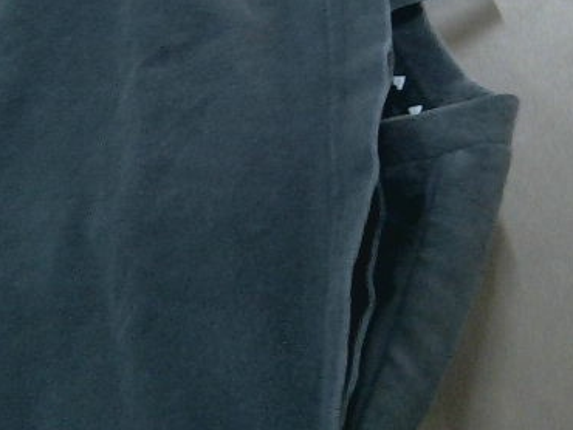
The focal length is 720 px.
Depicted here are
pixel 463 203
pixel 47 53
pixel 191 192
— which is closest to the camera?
pixel 463 203

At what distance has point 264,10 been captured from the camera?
0.813ft

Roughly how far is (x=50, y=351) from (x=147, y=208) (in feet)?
0.180

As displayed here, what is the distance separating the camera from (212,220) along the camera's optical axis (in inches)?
8.80

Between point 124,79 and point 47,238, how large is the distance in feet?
0.203

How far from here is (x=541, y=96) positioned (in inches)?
9.07

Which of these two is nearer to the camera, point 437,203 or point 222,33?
point 437,203

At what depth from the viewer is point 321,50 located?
238 mm

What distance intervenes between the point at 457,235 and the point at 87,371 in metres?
0.119

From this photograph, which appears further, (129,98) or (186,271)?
(129,98)

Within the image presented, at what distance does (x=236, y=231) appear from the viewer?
221mm

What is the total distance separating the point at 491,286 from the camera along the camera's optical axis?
0.217 m

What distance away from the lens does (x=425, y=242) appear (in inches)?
8.11

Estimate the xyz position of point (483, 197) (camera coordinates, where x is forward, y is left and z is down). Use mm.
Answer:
(208, -57, -5)

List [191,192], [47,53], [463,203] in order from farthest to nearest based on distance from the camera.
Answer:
[47,53]
[191,192]
[463,203]

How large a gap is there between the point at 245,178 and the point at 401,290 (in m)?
0.060

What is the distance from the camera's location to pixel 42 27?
26.8cm

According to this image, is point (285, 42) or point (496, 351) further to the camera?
point (285, 42)

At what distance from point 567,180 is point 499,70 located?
0.044 meters

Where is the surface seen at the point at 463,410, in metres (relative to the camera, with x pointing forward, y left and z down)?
(0.210, -0.050, 0.055)

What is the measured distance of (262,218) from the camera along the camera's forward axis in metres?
0.220

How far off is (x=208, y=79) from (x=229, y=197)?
0.148 ft

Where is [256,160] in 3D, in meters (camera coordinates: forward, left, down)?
(0.227, 0.010, -0.018)
